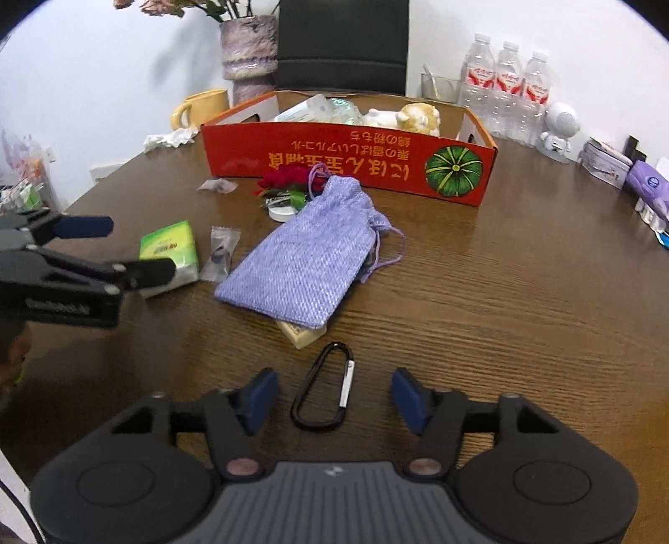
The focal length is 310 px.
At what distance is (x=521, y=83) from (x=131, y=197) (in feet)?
2.38

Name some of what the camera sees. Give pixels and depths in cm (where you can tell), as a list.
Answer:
- small wooden block [301, 333]: 17.9 cm
- green tissue pack [172, 251]
- wrapped candy [222, 255]: 23.1 cm
- purple fabric pouch [305, 264]: 18.5 cm
- black carabiner [324, 389]: 16.7 cm
- red cardboard box [335, 163]

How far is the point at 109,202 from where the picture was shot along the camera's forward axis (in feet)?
1.11

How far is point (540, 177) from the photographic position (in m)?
0.40

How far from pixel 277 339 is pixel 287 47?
0.59 metres

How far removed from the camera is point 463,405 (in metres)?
0.08

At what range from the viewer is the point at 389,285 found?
22.2cm

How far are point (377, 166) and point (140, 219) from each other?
0.27 m

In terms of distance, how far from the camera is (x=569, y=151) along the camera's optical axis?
1.597ft

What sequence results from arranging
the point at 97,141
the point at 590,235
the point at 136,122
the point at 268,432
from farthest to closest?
1. the point at 97,141
2. the point at 136,122
3. the point at 590,235
4. the point at 268,432

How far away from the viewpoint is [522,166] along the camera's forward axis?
0.42 metres

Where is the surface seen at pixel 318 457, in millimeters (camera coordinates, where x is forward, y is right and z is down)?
(141, -9, 78)

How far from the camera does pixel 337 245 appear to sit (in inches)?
7.50

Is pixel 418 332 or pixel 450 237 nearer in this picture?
pixel 418 332

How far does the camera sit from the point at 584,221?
313mm

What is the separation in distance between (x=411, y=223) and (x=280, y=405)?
201mm

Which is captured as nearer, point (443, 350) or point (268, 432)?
point (268, 432)

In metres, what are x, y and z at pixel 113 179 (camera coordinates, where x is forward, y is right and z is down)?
(0.401, -0.380, -0.209)
